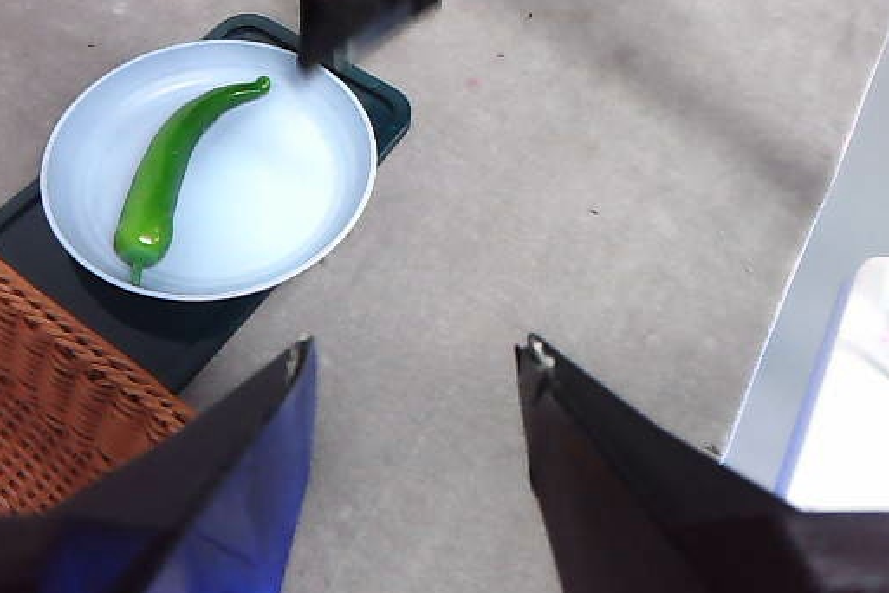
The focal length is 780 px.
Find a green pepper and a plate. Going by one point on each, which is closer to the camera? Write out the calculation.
Green pepper: pixel (142, 236), depth ≈ 45.1 cm
Plate: pixel (278, 181), depth ≈ 51.8 cm
Comparison: 45.1 < 51.8
Closer: green pepper
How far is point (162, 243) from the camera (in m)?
0.458
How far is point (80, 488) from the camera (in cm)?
39.7
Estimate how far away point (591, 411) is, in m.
0.101
